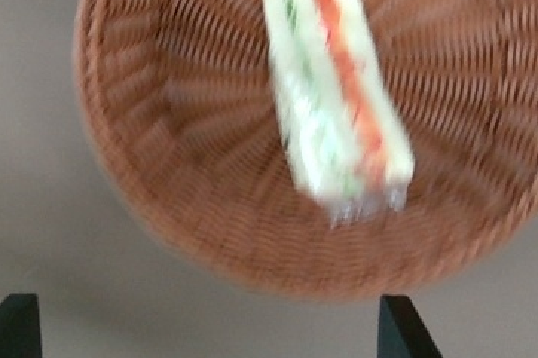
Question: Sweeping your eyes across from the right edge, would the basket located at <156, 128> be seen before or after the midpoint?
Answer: after

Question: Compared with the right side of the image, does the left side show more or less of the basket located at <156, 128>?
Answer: more

